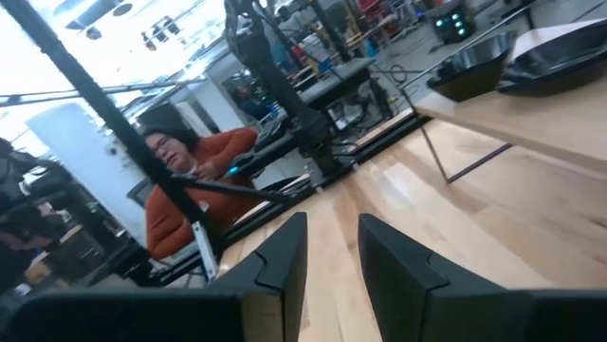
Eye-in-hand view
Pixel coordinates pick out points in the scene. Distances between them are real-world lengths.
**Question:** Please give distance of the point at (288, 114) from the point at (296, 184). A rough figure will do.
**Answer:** 23 cm

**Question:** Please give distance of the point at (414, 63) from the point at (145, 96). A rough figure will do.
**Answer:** 364 cm

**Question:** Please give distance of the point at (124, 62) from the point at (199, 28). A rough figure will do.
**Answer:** 106 cm

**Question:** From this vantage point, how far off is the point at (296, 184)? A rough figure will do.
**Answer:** 90 cm

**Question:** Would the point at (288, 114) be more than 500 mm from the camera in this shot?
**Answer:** yep

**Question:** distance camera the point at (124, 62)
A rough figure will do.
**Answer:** 393 cm

